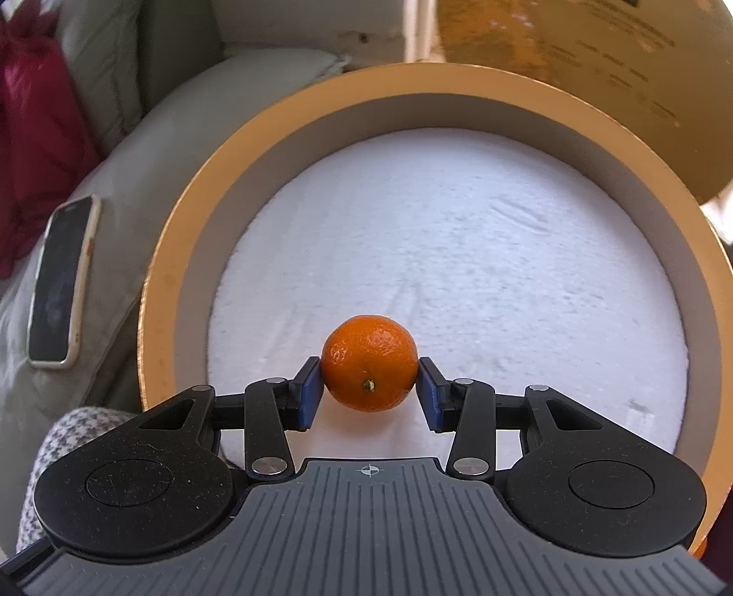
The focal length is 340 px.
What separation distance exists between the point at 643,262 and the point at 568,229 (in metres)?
0.076

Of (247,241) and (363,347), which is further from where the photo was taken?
(247,241)

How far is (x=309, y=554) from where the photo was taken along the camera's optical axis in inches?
1.50

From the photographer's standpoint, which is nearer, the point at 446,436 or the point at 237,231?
the point at 446,436

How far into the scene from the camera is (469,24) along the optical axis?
0.781 ft

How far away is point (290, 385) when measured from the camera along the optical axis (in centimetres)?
10.6

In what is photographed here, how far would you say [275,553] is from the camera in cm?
3.7

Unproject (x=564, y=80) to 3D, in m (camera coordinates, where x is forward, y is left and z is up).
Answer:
(0.229, -0.168, 0.189)

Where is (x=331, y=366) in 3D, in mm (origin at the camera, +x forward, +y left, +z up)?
(131, 18, -29)

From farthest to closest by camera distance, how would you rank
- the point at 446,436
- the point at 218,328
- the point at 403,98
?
1. the point at 403,98
2. the point at 218,328
3. the point at 446,436

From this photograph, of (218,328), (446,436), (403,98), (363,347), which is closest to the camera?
(363,347)

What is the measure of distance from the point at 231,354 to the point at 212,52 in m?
0.545

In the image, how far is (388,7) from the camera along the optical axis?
300mm

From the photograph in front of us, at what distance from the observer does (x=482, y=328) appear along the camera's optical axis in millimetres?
197

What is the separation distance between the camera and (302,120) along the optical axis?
212mm

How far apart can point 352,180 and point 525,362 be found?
172 millimetres

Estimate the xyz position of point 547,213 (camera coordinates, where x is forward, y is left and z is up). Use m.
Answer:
(0.235, -0.131, 0.061)

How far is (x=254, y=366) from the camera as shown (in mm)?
184

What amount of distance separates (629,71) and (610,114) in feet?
0.171

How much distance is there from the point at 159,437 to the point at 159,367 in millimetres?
80

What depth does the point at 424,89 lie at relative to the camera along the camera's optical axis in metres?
0.234

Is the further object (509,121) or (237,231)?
(509,121)

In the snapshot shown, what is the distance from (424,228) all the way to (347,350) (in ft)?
0.409
